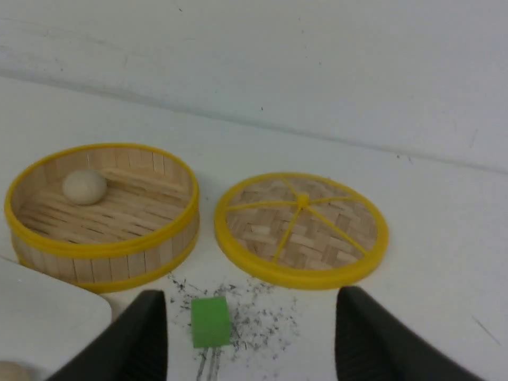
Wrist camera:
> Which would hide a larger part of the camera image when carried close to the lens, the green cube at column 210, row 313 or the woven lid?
The woven lid
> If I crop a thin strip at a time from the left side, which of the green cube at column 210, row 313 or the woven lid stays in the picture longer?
The woven lid
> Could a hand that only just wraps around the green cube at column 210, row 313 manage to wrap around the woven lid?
No
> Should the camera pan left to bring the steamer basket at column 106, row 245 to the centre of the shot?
Yes
